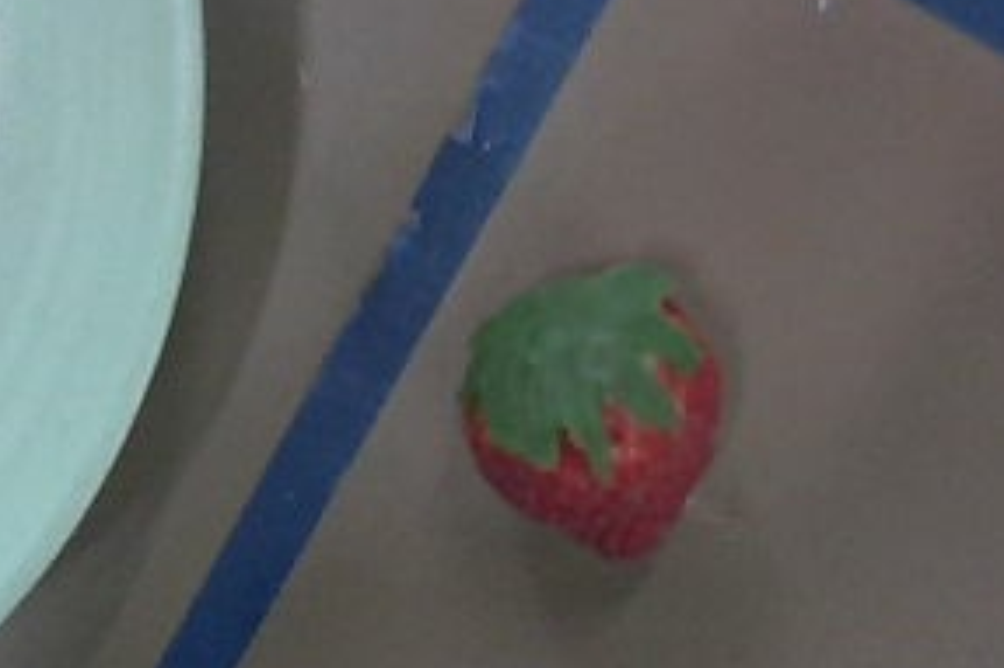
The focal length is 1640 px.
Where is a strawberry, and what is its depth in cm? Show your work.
Location: (592, 386)
Edge pixels: (530, 516), (660, 272)
Apparent size = sqrt((660 - 530)^2 + (516 - 272)^2) = 276 px
Physical size: about 3.3 cm
Distance from the camera = focal length * physical size / apparent size = 1640 * 3.3 / 276 = 19.6 cm
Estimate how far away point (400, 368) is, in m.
0.21
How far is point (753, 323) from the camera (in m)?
0.21
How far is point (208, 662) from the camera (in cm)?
22.6
